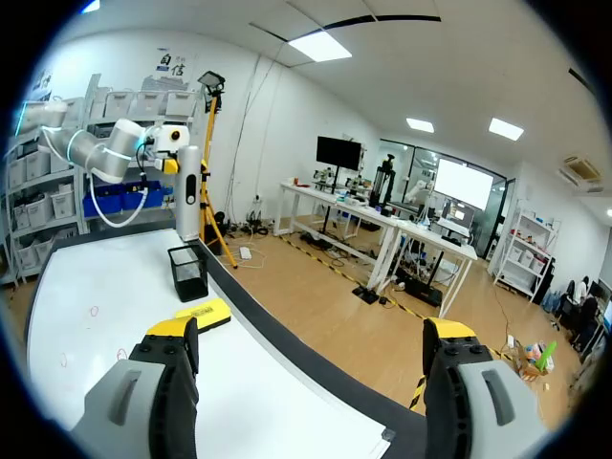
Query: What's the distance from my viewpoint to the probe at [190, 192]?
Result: Approx. 32cm
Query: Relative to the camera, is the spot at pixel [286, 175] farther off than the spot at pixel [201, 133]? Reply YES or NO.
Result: YES
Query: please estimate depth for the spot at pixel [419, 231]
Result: Approx. 160cm
